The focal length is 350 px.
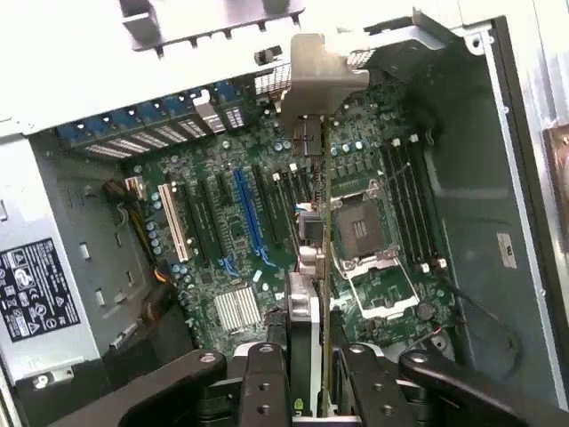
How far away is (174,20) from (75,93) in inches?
8.28

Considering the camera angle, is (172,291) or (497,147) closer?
(497,147)

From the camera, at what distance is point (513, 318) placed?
12.26 inches

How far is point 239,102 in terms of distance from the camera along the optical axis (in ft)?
0.942

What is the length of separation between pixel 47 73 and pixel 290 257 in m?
0.343

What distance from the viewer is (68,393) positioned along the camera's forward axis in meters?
0.249

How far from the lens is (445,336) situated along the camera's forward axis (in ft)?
1.406

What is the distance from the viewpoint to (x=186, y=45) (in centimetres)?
39.6

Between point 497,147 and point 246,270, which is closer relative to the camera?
point 497,147

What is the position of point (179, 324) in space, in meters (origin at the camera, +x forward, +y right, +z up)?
(0.360, -0.108, -0.110)

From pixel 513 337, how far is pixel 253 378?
32.5 centimetres

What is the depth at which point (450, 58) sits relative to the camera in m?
0.280

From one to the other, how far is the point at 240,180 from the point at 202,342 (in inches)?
7.54

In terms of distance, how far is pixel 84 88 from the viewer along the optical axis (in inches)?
9.11

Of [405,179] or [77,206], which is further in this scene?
[405,179]

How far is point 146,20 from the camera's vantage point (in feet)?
1.183

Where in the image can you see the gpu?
[325, 294]

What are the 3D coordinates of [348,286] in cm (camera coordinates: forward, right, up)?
(40.2, 7.4, -7.8)
